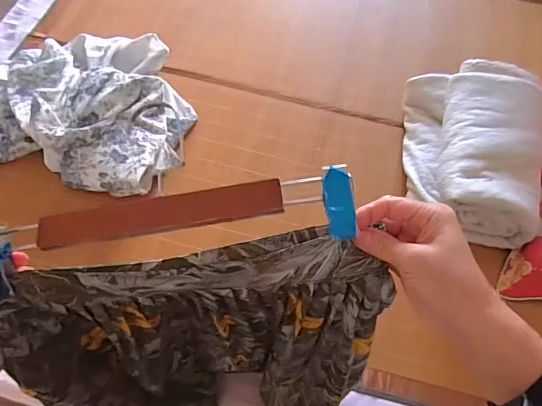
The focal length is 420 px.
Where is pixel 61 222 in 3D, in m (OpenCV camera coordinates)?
(-0.175, 0.017, 0.363)

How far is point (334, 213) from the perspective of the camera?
12.80 inches

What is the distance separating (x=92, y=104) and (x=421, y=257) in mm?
959

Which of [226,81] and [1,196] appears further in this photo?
[226,81]

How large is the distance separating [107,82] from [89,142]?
0.17 metres

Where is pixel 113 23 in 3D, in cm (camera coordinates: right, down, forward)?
(-50.1, -57.1, 137.2)

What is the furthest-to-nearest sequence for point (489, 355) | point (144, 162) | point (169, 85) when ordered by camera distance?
point (169, 85), point (144, 162), point (489, 355)

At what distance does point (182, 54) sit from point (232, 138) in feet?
1.12

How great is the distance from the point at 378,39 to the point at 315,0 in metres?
0.25

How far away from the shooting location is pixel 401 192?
111.2cm

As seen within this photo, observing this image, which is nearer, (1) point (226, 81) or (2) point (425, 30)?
(1) point (226, 81)

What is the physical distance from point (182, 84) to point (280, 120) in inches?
12.21

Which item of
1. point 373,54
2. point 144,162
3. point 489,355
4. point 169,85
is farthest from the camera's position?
point 373,54

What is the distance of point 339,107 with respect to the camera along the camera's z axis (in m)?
1.23

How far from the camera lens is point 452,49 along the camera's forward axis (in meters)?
1.40

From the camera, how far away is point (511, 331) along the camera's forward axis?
0.29 meters

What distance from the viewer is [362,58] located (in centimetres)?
136.0

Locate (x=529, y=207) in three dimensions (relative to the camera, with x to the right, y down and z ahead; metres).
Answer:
(0.589, 0.010, 0.943)

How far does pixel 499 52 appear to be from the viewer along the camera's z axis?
1.40 meters

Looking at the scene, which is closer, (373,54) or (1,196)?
(1,196)

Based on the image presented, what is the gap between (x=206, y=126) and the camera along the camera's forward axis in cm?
116.5

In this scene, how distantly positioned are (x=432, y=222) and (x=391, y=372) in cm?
70.3

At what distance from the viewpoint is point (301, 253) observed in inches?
13.89
